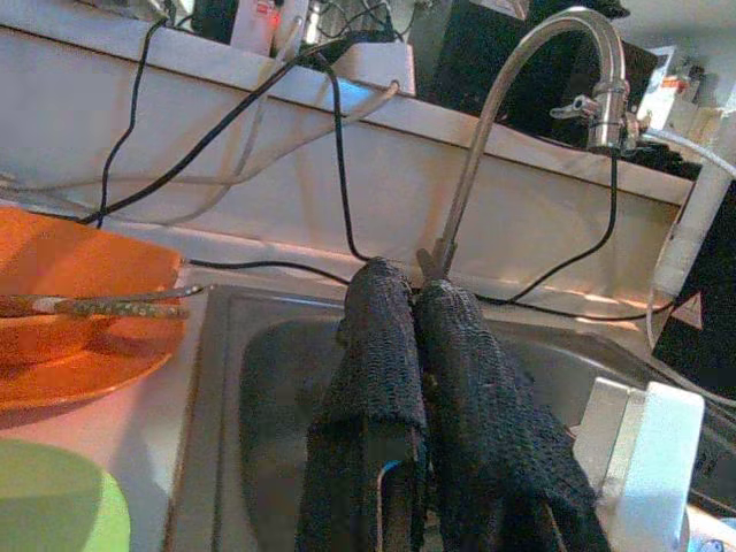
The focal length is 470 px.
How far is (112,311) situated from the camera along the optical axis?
0.796ft

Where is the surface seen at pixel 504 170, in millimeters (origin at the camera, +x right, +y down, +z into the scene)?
(172, -133, 588)

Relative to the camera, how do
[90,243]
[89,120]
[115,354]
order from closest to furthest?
[115,354] < [90,243] < [89,120]

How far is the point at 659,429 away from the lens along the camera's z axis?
0.112 m

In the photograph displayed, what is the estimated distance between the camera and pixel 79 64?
0.430 metres

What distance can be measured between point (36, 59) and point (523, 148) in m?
0.521

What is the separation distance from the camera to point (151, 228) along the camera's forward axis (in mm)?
498

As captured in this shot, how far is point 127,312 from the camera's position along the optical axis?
23.8cm

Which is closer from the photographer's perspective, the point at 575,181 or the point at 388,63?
the point at 388,63

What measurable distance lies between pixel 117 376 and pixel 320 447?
11.10 inches

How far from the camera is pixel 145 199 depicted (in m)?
0.488

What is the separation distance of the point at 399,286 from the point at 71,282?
356 mm

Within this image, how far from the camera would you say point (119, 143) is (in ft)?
1.444

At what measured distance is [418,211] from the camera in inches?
23.03

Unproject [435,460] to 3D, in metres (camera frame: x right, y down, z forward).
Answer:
(0.009, 0.026, 0.063)

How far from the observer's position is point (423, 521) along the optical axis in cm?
5.7

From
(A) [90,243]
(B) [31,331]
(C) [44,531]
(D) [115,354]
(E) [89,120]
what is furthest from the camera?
(E) [89,120]

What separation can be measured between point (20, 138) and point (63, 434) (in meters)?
0.335

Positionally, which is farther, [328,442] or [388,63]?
[388,63]

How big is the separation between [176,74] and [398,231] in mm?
302

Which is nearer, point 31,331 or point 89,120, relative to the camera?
point 31,331

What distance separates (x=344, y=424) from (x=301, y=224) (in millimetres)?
503

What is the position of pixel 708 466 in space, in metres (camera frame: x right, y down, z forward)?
(0.342, 0.194, 0.459)
